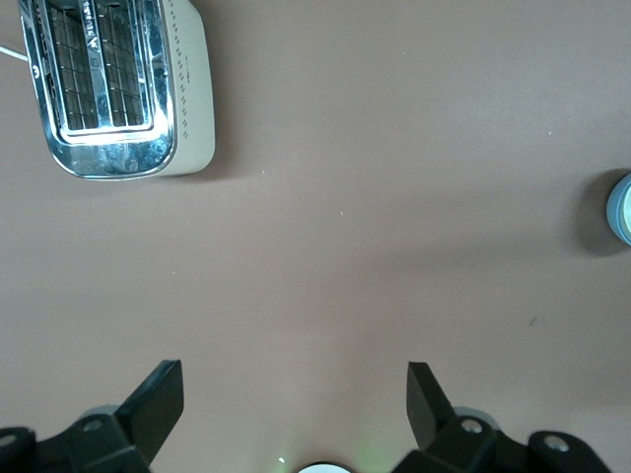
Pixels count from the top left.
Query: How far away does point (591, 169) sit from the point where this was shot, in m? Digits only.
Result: 0.589
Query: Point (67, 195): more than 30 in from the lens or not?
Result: No
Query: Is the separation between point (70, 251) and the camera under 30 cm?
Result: No
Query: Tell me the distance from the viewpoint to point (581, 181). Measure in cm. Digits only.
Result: 59.3
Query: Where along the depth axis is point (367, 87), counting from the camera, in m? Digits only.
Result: 0.576
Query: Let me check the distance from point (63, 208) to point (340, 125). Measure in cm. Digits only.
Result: 47.0
